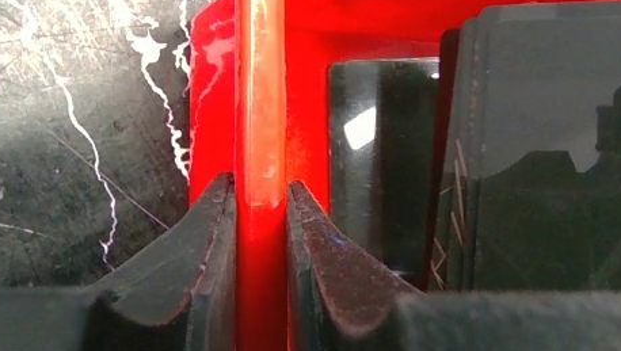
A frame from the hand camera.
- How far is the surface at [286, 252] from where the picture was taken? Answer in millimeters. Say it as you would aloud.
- one hundred twenty-one millimetres
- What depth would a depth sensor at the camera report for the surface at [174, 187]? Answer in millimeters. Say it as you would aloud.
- one hundred ninety-three millimetres
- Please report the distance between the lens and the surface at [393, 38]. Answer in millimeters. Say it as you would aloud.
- one hundred eighty-nine millimetres
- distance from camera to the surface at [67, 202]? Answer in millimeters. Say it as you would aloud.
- one hundred seventy-eight millimetres
